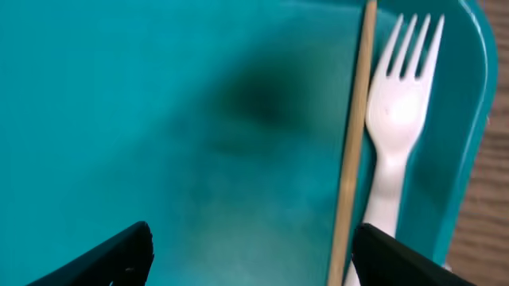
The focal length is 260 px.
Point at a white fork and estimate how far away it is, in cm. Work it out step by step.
Location: (394, 119)
Opposite edges: (366, 116), (423, 127)
Size in the image = sqrt((423 - 366)^2 + (127 - 116)^2) = 58 px
Real size ≈ 2.5 cm
Depth = focal length * real size / size in the image = 260 * 2.5 / 58 = 11.2 cm
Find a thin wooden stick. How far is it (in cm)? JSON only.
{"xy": [355, 143], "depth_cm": 12.2}
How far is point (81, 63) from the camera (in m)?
0.141
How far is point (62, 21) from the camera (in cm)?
13.8
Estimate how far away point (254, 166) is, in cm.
13.5
